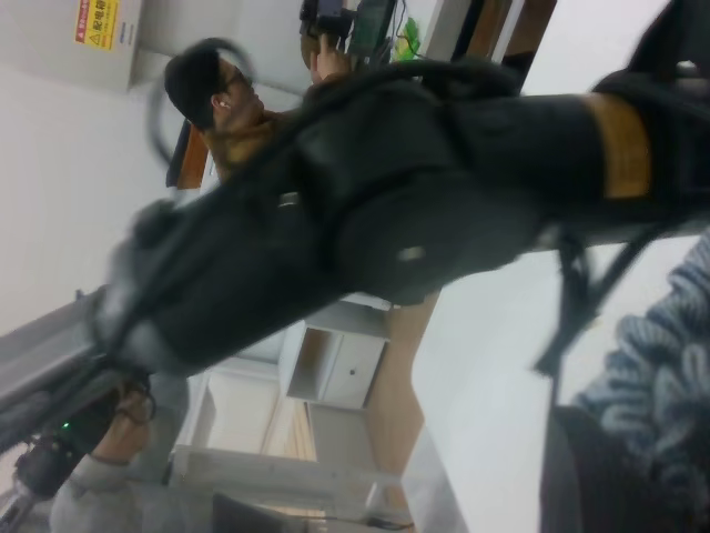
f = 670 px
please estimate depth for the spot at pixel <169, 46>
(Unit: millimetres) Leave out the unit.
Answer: 3039
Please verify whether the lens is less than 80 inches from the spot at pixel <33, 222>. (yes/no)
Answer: no
